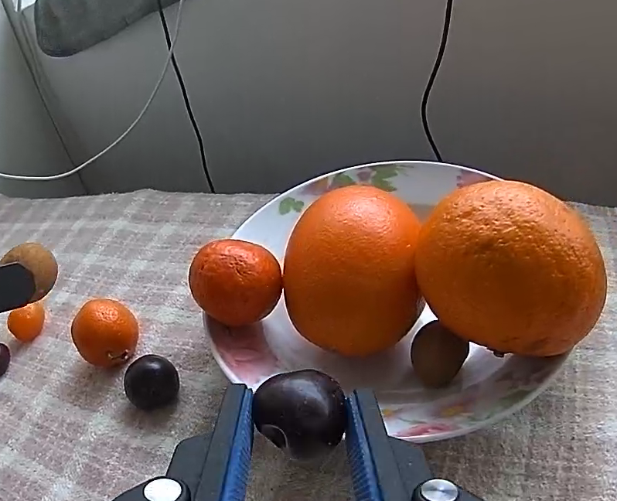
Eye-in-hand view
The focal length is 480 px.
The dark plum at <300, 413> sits 11.0 centimetres from the camera.
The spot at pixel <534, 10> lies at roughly 31.2 centimetres from the camera.
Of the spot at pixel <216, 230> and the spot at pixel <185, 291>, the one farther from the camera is the spot at pixel <216, 230>.
